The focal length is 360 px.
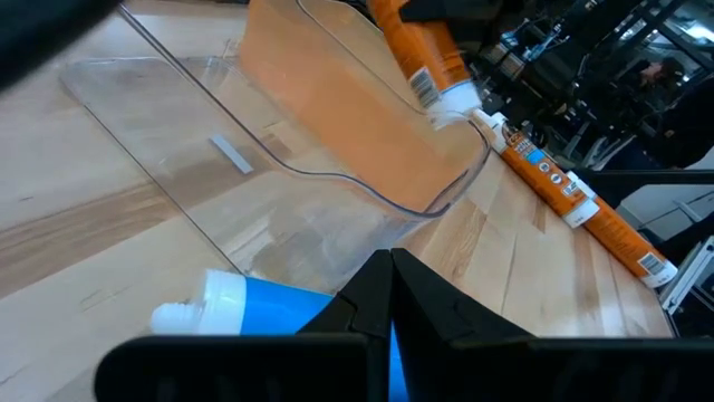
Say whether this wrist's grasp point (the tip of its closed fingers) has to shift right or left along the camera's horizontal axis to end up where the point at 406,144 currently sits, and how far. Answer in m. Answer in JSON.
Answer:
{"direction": "right", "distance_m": 0.031}

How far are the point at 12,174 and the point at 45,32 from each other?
5.18 inches

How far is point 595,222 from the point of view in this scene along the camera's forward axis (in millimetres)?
607

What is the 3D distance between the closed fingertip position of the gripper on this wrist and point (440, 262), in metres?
0.230

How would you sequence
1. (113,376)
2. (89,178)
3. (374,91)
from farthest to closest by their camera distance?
(374,91) > (89,178) > (113,376)

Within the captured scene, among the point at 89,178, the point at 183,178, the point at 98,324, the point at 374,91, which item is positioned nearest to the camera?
the point at 98,324

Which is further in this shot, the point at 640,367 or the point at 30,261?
the point at 30,261

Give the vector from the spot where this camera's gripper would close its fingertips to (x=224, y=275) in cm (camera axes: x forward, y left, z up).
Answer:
(5.4, 7.1, -1.3)

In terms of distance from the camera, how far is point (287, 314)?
160mm

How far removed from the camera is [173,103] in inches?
10.57

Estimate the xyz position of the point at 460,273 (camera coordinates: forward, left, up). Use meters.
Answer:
(0.336, -0.093, -0.064)

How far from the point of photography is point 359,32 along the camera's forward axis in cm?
33.8

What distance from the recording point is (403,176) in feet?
1.074

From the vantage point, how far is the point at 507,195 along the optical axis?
528 mm

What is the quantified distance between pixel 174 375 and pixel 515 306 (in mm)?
369

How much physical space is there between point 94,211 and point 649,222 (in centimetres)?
332.7

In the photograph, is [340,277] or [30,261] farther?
[340,277]

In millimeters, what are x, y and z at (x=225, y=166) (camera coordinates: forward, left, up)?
(256, 95, 26)

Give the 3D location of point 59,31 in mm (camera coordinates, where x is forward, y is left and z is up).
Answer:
(253, 212, 122)

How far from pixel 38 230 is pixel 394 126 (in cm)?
24.7

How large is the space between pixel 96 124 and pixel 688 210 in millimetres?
3228

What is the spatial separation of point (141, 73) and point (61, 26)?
0.193 feet

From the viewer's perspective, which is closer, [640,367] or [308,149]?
[640,367]

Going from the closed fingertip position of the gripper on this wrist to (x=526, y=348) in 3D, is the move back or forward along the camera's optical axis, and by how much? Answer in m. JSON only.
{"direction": "back", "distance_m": 0.074}

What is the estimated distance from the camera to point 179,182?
0.740 ft

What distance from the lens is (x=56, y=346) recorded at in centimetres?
14.3

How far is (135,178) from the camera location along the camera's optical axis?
211 millimetres
